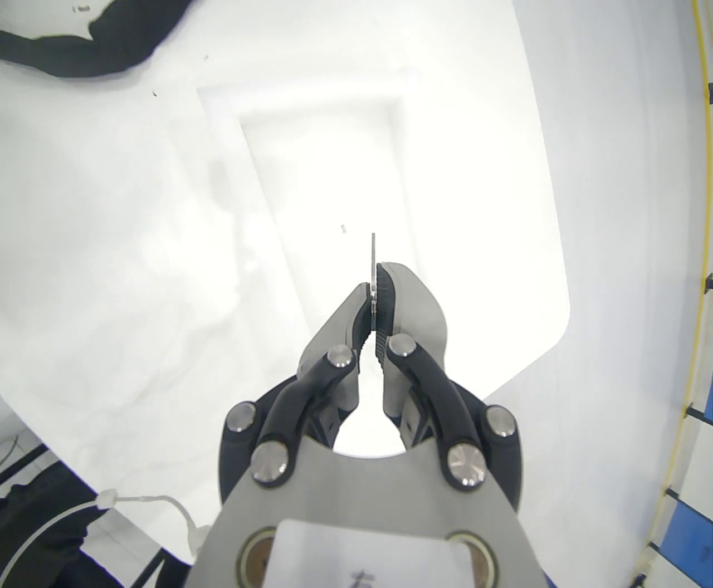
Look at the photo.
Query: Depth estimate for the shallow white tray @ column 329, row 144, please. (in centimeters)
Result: 23 cm or so.
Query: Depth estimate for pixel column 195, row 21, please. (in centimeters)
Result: 18 cm or so.
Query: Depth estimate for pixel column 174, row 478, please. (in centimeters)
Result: 23 cm or so.
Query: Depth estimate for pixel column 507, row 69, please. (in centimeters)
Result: 27 cm or so.
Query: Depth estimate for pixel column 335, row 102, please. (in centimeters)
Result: 22 cm or so.
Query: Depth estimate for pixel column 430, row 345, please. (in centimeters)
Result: 10 cm or so.
